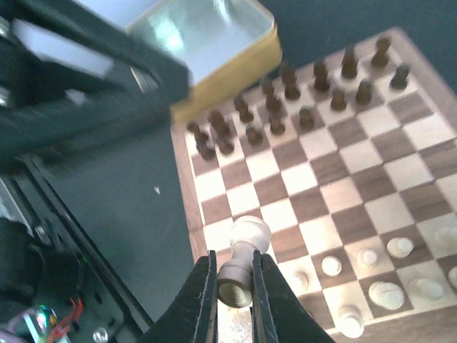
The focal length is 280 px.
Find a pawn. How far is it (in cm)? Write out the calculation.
Pixel: (398, 82)
Opposite edges: (395, 89), (407, 65)
Size in pixels = sqrt((407 - 395)^2 + (89 - 65)^2) = 27 px
Actual size: about 2.5 cm
Depth = focal length * actual size / size in pixels = 280 * 2.5 / 27 = 25.9 cm
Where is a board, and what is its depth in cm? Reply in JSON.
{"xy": [358, 182], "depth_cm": 25.9}
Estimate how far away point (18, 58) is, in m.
0.09
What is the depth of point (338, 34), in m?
0.35
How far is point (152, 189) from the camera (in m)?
0.37
